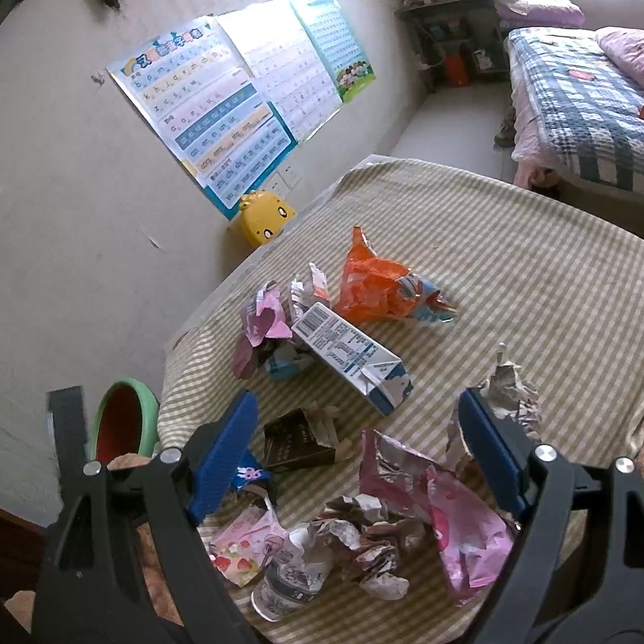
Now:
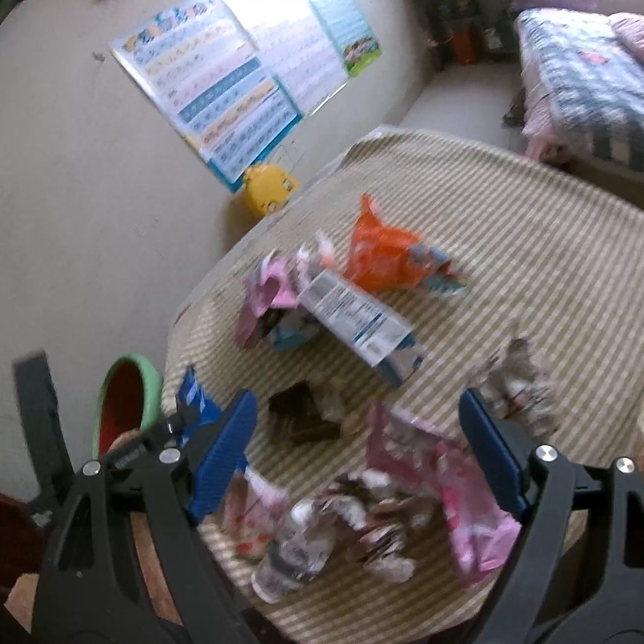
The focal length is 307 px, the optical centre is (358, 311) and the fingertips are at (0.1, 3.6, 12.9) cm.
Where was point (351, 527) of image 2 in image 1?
[347, 547]
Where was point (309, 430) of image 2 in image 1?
[304, 457]
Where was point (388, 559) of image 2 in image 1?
[383, 578]
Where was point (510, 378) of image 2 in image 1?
[496, 404]
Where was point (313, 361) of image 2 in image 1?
[307, 390]
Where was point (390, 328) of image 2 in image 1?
[380, 358]
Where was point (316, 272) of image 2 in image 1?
[309, 303]
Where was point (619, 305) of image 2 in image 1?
[606, 326]
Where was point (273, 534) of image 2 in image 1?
[272, 557]
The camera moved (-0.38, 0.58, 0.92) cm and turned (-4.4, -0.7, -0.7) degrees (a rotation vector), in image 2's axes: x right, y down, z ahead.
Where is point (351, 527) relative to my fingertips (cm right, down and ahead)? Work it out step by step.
In image 1: (347, 547)
Lens distortion: too large to triangulate
Depth by eye: about 17.1 cm
Right of the camera: about -0.5 cm
Down from the camera: about 14.8 cm
Offset = (right, down, depth) - fingertips = (-0.5, 14.8, 17.1) - (0.1, 3.6, 12.9) = (-0.6, 11.2, 4.2) cm
If I closed now, would that point be between the fingertips? no
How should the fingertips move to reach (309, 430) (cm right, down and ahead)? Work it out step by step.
In image 1: (304, 457)
Lens distortion: too large to triangulate
Depth by eye: about 23.7 cm
Right of the camera: about -4.1 cm
Down from the camera: about 9.8 cm
Offset = (right, down, depth) - fingertips = (-4.1, 9.8, 23.7) - (0.1, 3.6, 12.9) = (-4.2, 6.2, 10.8) cm
If I closed now, would that point be between the fingertips? no
